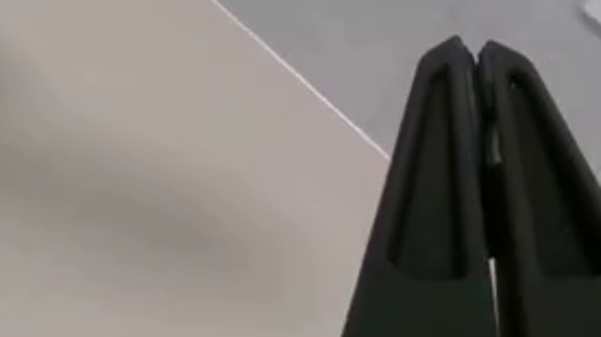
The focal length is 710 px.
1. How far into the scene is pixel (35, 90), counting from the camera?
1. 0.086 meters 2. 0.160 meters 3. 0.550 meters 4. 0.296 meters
3
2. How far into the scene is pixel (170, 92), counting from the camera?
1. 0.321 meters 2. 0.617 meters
2
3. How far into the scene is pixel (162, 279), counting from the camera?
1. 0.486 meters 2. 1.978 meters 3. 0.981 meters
1
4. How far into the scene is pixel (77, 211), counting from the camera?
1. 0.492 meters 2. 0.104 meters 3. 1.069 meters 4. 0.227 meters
1
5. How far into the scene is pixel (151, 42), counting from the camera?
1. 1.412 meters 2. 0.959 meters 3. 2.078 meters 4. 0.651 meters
4
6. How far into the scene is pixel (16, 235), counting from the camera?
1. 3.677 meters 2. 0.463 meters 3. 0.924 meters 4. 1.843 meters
2
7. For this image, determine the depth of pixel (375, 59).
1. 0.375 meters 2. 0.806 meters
2
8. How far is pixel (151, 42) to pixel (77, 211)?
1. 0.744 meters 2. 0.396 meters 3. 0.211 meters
3
